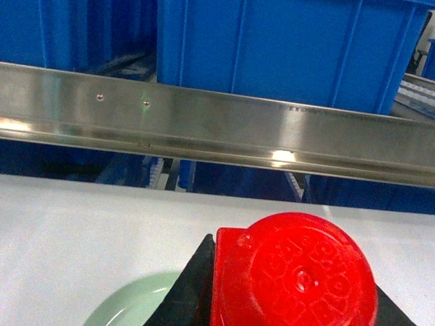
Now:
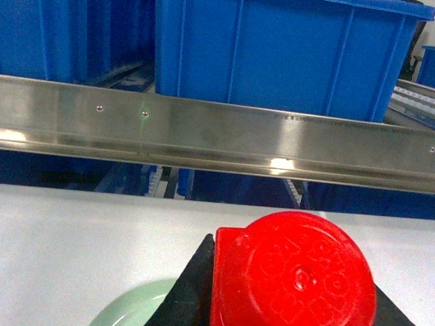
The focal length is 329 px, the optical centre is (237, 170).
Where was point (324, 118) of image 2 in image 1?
[330, 110]
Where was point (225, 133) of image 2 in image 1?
[228, 124]
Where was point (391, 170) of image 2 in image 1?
[396, 164]
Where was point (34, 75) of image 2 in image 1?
[32, 62]
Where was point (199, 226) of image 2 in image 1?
[200, 219]
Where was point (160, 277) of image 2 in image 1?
[161, 270]
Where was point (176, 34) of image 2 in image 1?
[179, 22]
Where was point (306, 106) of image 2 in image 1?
[311, 97]
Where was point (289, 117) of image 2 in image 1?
[294, 108]
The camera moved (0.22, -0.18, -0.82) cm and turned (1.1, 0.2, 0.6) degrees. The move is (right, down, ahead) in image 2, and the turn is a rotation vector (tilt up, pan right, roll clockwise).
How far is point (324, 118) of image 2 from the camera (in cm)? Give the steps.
In image 1: (330, 110)
Lens distortion: small
Without the rotation = (330, 110) rotated by (-1.1, -0.2, -0.6) degrees = (328, 116)
Disparity in x = 328 − 324 = 4 px, too small to triangulate
Depth ≈ 43.6 cm
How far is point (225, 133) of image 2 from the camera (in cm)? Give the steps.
In image 1: (228, 124)
Lens distortion: small
Without the rotation = (228, 124) rotated by (-1.1, -0.2, -0.6) degrees = (226, 131)
Disparity in y = 131 − 133 = -2 px, too small to triangulate
Depth ≈ 43.5 cm
